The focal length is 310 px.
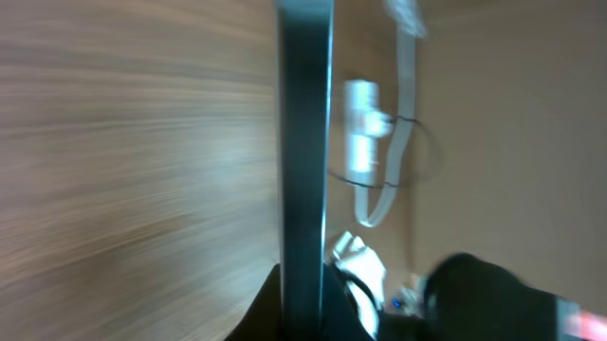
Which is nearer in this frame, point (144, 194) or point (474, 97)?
point (144, 194)

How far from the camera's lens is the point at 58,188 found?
236 mm

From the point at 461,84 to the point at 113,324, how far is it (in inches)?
36.22

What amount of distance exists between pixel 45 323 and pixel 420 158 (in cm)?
91.1

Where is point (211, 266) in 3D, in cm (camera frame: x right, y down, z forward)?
(-10.8, 11.1, 35.6)

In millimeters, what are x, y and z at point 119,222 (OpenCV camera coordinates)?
(-165, 46, 273)

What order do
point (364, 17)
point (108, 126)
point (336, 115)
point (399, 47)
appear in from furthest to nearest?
point (399, 47) > point (364, 17) > point (336, 115) > point (108, 126)

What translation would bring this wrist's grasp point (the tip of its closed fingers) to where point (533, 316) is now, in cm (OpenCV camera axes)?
(12.3, 4.4, 6.6)

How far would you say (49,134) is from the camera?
0.230 metres

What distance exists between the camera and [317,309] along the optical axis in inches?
2.59

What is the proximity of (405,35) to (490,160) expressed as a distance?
40.6cm

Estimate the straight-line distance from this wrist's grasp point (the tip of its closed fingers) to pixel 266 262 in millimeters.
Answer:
355

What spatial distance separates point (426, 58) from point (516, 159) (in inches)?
14.72

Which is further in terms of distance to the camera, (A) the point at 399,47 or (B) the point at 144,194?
(A) the point at 399,47

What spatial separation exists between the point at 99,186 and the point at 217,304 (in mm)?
197

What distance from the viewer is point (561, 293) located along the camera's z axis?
2.559ft

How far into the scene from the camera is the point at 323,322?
6.5 centimetres

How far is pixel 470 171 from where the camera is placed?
2.829ft

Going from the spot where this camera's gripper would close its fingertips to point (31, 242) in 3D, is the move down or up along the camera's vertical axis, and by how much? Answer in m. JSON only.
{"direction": "down", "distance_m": 0.020}

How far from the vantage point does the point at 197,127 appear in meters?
0.329

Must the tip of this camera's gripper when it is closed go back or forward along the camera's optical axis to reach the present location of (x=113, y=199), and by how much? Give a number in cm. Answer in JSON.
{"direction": "forward", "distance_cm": 17.3}

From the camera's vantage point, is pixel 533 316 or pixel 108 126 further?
pixel 108 126

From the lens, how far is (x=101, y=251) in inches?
10.39

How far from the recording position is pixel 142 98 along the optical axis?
0.926 feet

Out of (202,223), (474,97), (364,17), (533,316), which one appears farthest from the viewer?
(474,97)

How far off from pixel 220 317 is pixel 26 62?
0.316 metres

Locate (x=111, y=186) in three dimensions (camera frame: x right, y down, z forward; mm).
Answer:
(-168, 13, 266)
